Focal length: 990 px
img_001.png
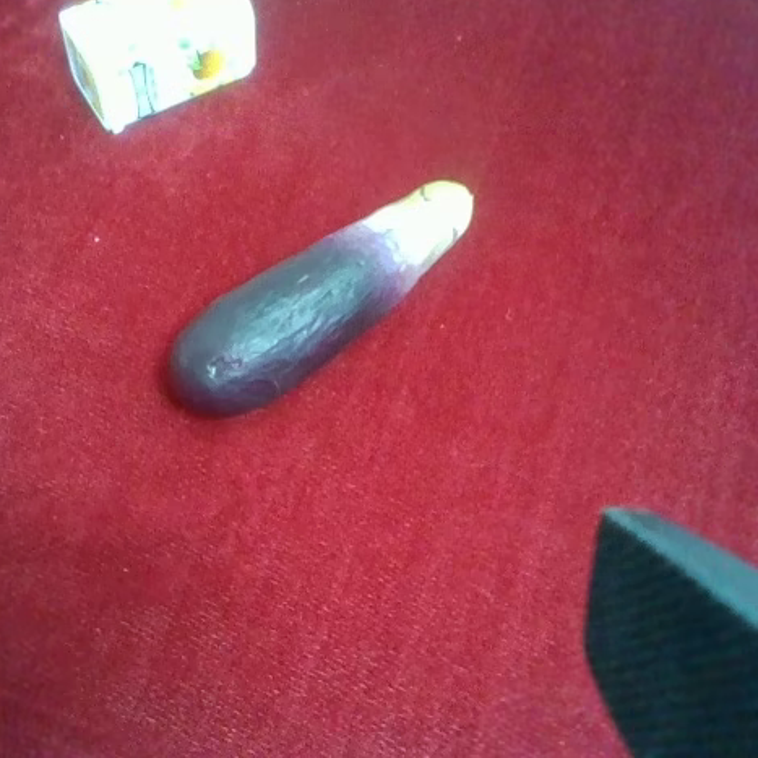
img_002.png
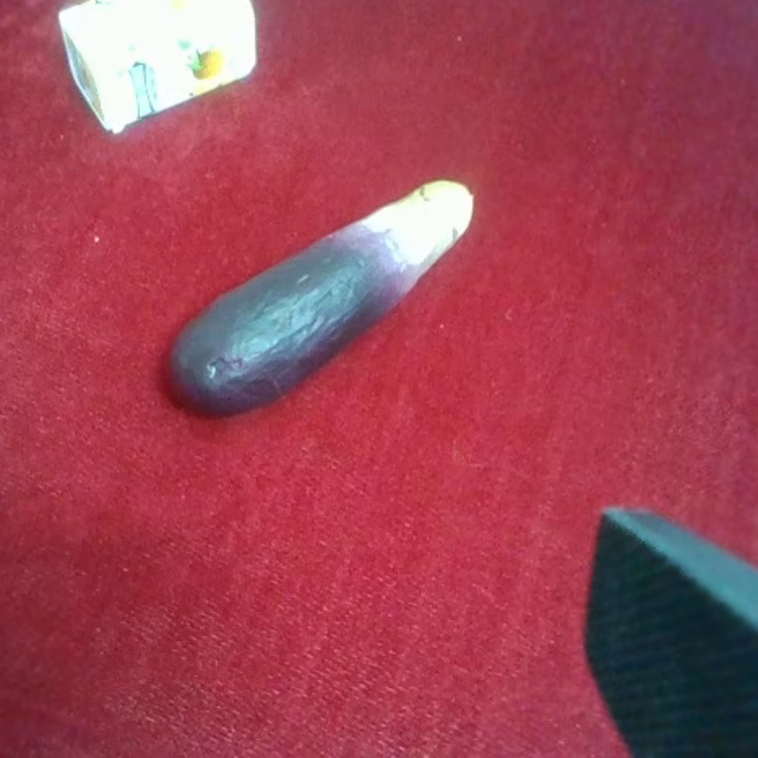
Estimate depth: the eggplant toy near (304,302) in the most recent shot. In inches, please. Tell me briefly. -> I'd say 14 inches.
